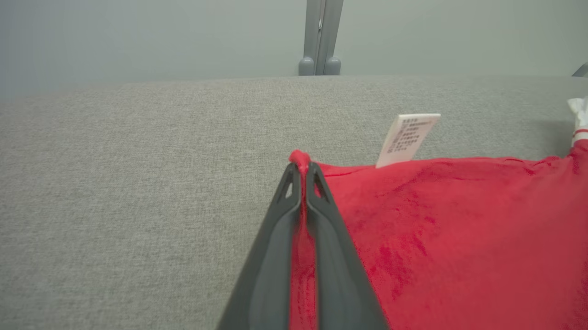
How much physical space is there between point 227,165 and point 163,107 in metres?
0.11

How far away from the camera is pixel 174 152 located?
0.18m

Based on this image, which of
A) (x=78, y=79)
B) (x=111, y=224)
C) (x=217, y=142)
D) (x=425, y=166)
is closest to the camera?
(x=111, y=224)

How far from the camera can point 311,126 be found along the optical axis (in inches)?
8.07

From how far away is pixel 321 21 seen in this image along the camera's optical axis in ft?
1.64

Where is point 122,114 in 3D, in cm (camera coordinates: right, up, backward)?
(-16.6, 4.2, -21.3)

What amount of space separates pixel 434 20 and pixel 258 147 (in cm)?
58.5

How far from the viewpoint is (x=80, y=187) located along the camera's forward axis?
0.16 m

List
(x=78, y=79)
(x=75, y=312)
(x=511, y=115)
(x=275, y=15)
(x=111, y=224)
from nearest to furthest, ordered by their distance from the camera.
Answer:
(x=75, y=312), (x=111, y=224), (x=511, y=115), (x=275, y=15), (x=78, y=79)

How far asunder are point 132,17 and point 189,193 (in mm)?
496

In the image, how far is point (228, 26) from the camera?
481mm

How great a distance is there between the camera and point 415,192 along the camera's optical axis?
159 mm

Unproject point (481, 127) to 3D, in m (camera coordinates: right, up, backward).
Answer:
(0.183, 0.030, -0.214)

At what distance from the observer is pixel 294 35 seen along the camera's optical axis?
1.684 ft

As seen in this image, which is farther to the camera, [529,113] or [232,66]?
[232,66]

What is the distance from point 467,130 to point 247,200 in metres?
0.21

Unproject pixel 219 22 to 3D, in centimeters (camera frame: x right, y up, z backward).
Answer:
(-15.9, 29.1, -47.2)

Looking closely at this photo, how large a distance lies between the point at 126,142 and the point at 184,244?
0.374ft

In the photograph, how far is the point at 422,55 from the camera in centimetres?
58.5

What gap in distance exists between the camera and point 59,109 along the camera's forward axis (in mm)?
221

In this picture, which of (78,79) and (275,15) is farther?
(78,79)

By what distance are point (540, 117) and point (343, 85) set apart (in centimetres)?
21.9

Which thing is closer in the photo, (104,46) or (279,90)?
(279,90)
